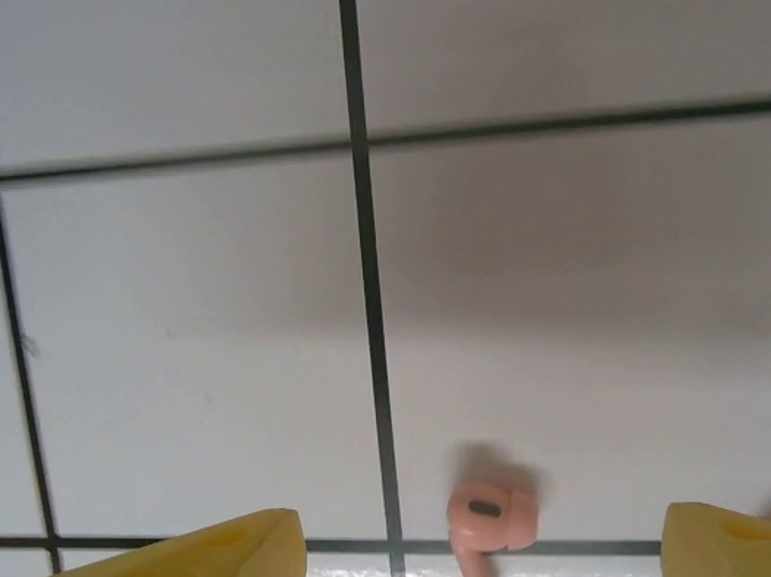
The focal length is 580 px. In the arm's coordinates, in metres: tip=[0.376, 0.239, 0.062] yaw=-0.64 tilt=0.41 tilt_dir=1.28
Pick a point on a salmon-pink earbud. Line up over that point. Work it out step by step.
Salmon-pink earbud: pixel (489, 529)
Spot straight below the gripper: (509, 447)
Error right in the image: about -0.004 m
Error up in the image: about -0.015 m
Image right, in the arm's axes = (cos(yaw), sin(yaw)) = (cos(-0.64), sin(-0.64)) = (0.802, -0.597)
Image up, in the arm's axes = (-sin(yaw), cos(yaw)) = (0.597, 0.802)
Move = error right * image right + error up * image up = -0.004 * (0.802, -0.597) + (-0.015) * (0.597, 0.802) = (-0.012, -0.010) m
Goal = tip + move = (0.376, 0.239) + (-0.012, -0.010) = (0.364, 0.229) m
Length of the move = sqrt((-0.012)^2 + (-0.010)^2) = 0.016 m
Lined up to begin with (within 0.02 m)? 0.016 < 0.02, so yes
